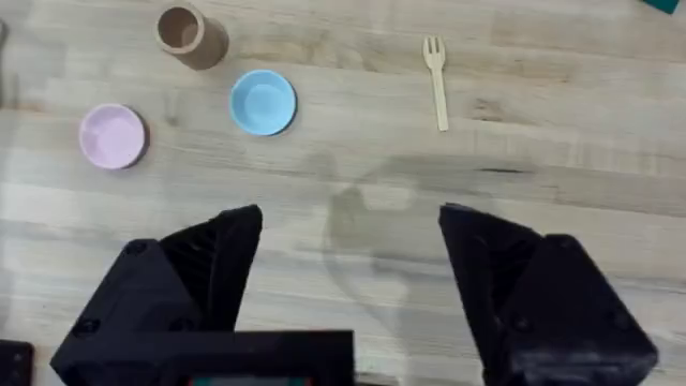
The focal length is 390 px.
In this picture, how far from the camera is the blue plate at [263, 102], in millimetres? The blue plate at [263, 102] sits about 477 millimeters away.
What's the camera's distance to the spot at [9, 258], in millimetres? That's 489 millimeters.
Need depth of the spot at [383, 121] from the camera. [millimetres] Somewhere near 481 millimeters.
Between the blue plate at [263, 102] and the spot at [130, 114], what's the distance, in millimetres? About 160 millimeters apart.
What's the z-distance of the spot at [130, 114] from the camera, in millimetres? I'd estimate 472 millimeters.
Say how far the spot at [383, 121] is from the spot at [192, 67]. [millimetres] About 239 millimeters.
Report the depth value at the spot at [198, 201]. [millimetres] It's 487 millimeters away.
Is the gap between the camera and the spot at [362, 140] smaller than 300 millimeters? No.
